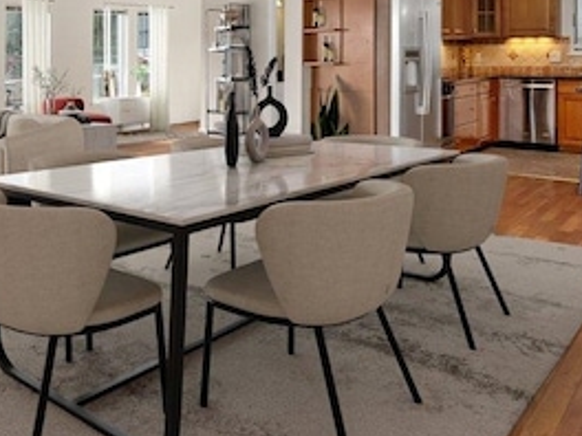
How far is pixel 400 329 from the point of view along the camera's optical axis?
3399mm

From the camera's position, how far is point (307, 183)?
9.11 ft

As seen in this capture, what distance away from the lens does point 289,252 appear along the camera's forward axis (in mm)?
2180

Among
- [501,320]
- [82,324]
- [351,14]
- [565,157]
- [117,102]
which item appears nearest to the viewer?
[82,324]

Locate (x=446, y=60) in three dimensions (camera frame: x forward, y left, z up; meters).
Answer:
(9.59, -2.04, 2.12)

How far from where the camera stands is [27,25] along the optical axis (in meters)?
9.58

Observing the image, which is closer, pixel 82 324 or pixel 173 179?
pixel 82 324

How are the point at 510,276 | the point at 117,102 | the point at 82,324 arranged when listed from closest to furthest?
the point at 82,324
the point at 510,276
the point at 117,102

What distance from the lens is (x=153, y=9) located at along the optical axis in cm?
1140

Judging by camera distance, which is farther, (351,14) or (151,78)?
(151,78)

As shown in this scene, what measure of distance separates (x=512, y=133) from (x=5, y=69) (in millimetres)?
7052

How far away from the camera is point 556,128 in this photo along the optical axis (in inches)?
372

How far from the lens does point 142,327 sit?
334 centimetres

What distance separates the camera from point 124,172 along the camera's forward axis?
2.97 meters

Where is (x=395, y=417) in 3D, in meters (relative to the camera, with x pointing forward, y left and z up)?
(2.59, -0.35, -0.68)

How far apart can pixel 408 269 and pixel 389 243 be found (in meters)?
2.02

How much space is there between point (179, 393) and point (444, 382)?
3.78 ft

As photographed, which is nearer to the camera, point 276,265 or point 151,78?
point 276,265

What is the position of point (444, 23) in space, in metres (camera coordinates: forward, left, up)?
(8.96, -1.89, 2.46)

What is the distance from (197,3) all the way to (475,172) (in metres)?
10.1

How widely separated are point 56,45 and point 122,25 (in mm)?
1469

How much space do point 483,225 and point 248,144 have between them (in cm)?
109

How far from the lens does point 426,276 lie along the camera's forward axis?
4.13m
